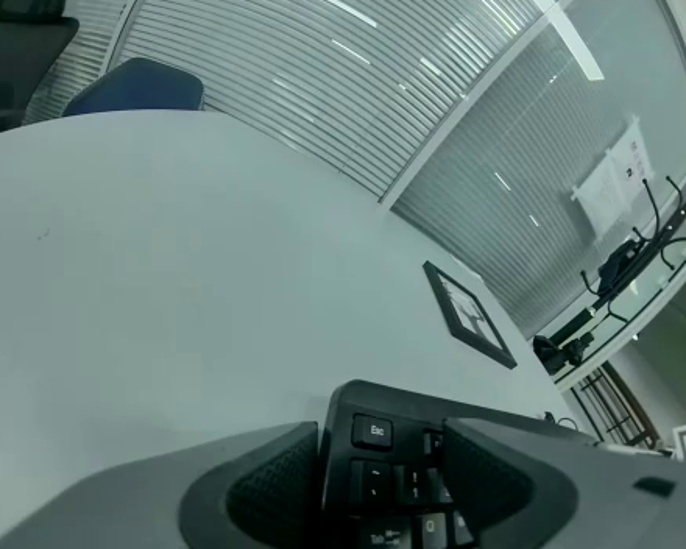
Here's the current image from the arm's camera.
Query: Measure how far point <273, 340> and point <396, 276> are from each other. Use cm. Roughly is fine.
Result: 22cm
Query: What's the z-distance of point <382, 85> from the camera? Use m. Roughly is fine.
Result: 0.55m
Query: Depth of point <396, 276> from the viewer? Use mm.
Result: 317mm
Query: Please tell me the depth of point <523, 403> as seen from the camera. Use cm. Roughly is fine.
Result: 23cm
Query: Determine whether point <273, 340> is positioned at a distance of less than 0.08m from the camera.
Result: no
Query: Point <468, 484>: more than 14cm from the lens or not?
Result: no
